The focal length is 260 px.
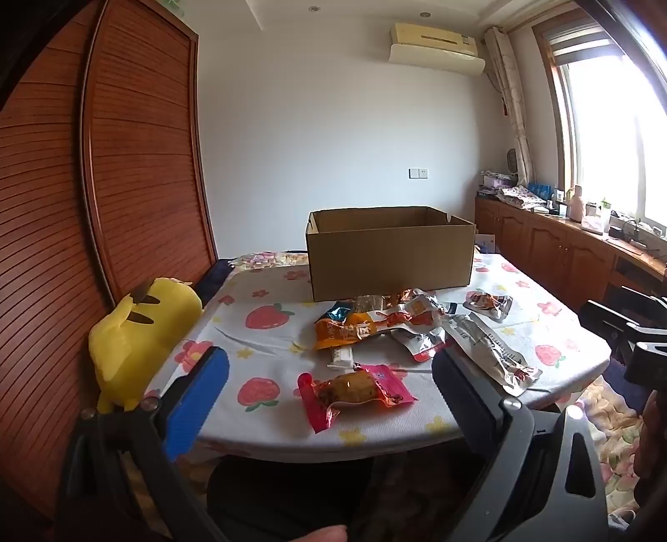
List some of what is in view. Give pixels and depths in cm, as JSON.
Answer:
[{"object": "pink packet", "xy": [354, 392], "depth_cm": 21.9}, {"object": "orange packet", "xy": [346, 332], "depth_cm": 32.2}, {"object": "open cardboard box", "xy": [390, 254], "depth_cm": 41.9}, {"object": "long white packet", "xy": [492, 355], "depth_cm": 25.0}, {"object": "yellow plush toy", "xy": [142, 334], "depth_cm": 48.7}, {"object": "wooden wardrobe", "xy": [125, 167], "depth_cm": 56.3}]

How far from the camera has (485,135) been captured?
1.82 meters

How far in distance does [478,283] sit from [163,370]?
1.867ft

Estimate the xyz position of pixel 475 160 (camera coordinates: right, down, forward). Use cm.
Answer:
(133.0, -107.3, 192.8)

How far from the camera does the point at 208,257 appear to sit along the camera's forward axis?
3.903ft

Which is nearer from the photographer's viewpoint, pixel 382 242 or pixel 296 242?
pixel 382 242

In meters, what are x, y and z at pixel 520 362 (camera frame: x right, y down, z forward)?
(0.238, 0.108, 0.245)

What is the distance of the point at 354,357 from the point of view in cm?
30.7

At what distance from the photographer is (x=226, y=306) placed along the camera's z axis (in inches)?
17.78

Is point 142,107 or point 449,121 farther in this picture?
point 449,121

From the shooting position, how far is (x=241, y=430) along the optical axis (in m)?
0.21

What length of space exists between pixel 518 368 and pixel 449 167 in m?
2.21

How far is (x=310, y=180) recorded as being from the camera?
6.693 feet

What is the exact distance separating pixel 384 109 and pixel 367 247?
1963mm

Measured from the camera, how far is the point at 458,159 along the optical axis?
6.355ft

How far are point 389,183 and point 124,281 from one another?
6.587 ft

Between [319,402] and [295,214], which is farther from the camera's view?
[295,214]

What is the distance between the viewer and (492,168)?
1944 millimetres
